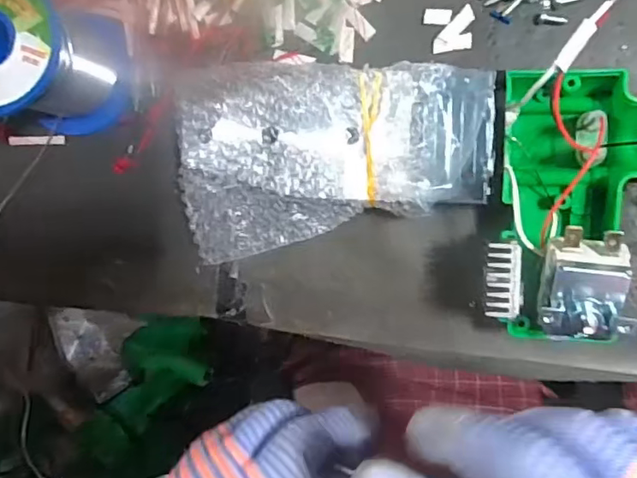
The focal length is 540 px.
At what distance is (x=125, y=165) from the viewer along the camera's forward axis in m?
0.297

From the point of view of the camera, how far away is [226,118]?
266 mm

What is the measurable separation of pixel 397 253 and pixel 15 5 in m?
0.204

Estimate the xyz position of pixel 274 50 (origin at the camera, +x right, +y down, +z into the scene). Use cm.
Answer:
(-2.2, -9.7, 27.3)

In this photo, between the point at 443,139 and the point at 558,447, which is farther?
the point at 443,139

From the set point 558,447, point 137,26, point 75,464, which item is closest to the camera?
point 558,447

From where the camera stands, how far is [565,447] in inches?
6.41

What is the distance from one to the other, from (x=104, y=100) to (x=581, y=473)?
0.277 metres

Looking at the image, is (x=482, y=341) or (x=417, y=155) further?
(x=482, y=341)

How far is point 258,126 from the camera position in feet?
0.859

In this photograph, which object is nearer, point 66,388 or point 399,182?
point 399,182

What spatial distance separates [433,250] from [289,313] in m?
0.081

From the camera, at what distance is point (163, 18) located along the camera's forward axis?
0.287 m

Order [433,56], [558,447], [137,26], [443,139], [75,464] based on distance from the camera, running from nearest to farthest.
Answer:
[558,447]
[443,139]
[433,56]
[137,26]
[75,464]

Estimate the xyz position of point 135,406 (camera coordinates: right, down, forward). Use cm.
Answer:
(-28.4, 26.0, 89.3)

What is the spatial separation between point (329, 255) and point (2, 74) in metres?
0.167

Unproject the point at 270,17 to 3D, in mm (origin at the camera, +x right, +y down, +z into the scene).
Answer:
(-25, -114, 274)

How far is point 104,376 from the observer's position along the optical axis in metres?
0.895

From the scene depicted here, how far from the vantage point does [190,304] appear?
0.293 m

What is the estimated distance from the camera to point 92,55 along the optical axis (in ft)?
0.963

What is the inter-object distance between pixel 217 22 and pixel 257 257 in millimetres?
126

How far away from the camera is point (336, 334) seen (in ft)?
0.924

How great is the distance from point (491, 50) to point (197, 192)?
163 mm
